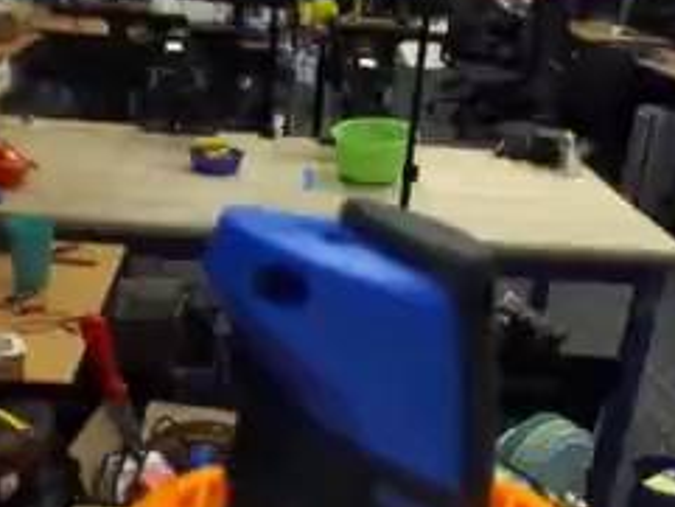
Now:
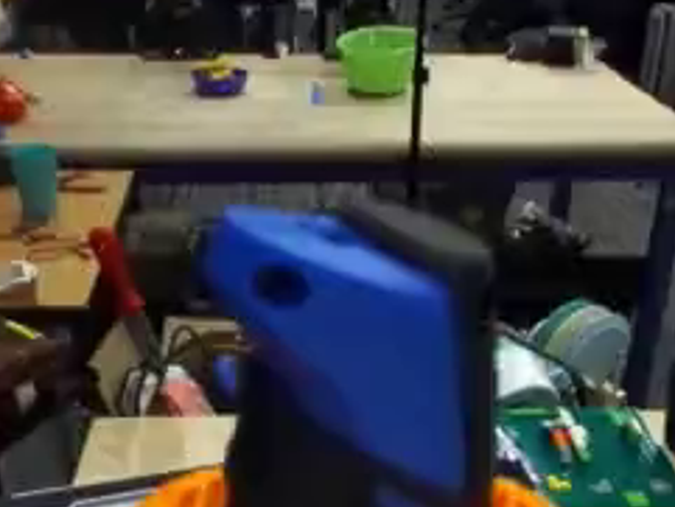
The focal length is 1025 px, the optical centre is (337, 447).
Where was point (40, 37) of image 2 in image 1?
[44, 95]
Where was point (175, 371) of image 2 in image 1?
[153, 457]
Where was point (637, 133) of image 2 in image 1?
[613, 237]
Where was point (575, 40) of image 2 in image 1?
[560, 143]
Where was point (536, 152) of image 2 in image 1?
[517, 250]
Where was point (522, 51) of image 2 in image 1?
[509, 149]
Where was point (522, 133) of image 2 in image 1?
[504, 232]
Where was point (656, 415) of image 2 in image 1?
out of view
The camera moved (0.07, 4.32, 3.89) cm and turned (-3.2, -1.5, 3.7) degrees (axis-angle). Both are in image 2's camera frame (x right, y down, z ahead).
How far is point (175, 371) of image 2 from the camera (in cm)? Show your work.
Same point in image 1: (153, 457)
Lens distortion: small
Corrected for the turn = (153, 457) rotated by (3.2, 1.5, -3.7) degrees = (180, 411)
Parallax in y = 411 − 371 = 40 px
Pixels from centre = 411 − 447 = -36 px
Depth = (focal length × move down − pixels from centre × move ahead) ÷ parallax = (1025 × 4.32 − (-36) × 3.89) ÷ 40 = (4428 − (-140.04)) ÷ 40 = 4568.04 ÷ 40 = 114.2 cm
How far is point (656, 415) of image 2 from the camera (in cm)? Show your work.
Same point in image 1: out of view, so can't triangulate
Depth by eye ≈ 93.6 cm
